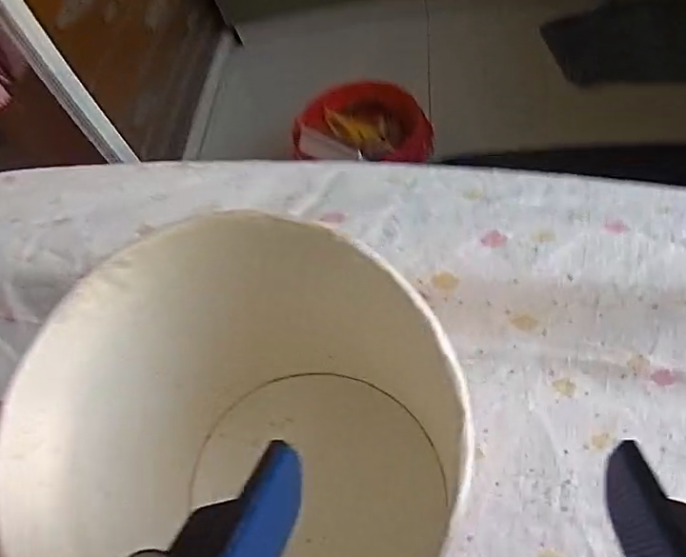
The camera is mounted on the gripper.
In camera coordinates, point column 169, row 122 has a depth of 1.28m.
From where the picture was taken, point column 658, row 228 is about 0.21m away.
In camera coordinates, point column 102, row 506 has a depth of 0.18m.
